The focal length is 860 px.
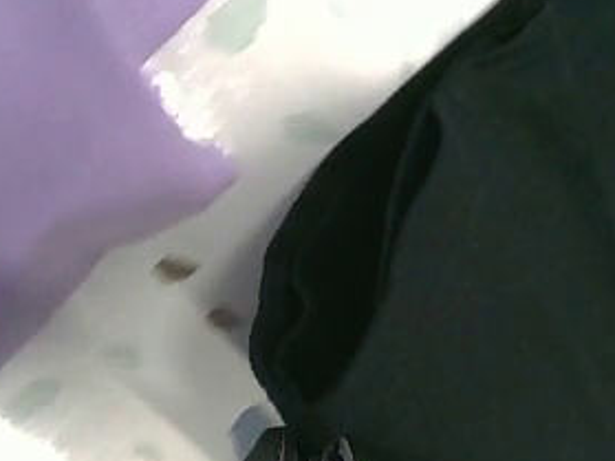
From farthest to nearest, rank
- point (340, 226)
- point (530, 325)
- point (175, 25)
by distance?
point (530, 325), point (340, 226), point (175, 25)

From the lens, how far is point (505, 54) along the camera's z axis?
0.205 m

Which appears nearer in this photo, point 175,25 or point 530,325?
point 175,25

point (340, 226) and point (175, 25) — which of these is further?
point (340, 226)

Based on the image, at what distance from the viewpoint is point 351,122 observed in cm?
19.4

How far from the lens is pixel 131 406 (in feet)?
0.609

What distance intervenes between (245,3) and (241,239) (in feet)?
0.160

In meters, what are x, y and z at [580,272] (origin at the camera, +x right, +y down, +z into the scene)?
(0.074, 0.011, 0.228)

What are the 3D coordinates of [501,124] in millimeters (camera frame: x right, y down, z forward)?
(47, -25, 209)

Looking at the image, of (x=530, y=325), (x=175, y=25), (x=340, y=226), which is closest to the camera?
(x=175, y=25)

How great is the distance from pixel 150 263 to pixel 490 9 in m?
0.097

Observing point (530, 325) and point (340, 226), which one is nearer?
point (340, 226)

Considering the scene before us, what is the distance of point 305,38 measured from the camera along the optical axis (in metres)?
0.185

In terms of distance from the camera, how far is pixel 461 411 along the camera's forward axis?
8.46 inches

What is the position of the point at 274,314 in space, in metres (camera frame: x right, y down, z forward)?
(-0.007, 0.019, 0.191)

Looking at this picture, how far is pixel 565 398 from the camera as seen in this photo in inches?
9.10

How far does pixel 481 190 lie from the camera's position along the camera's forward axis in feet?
0.686

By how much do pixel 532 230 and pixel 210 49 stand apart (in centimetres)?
9.5

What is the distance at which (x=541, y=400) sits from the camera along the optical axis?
0.227 meters

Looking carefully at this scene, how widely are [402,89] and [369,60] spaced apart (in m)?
0.010

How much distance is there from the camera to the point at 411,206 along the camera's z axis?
0.657 ft

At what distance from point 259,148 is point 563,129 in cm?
8.2
